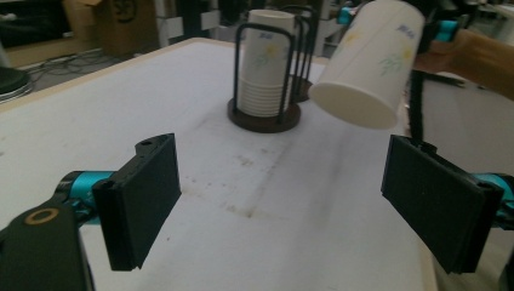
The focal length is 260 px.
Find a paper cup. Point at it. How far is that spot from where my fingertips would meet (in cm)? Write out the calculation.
Where the fingertips would meet: pixel (279, 163), depth: about 11.4 cm
Paper cup: pixel (358, 64), depth: about 17.7 cm
Ahead = object depth - fingertip depth = 17.7 - 11.4 = 6.3 cm
Right of the fingertips: about 5.9 cm
Down from the fingertips: about -6.2 cm
Straight-line distance = sqrt(ahead^2 + right^2 + down^2) = sqrt(6.3^2 + 5.9^2 + (-6.2)^2) = 10.6 cm
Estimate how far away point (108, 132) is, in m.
0.32
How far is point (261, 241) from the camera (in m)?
0.21
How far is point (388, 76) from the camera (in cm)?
17.4
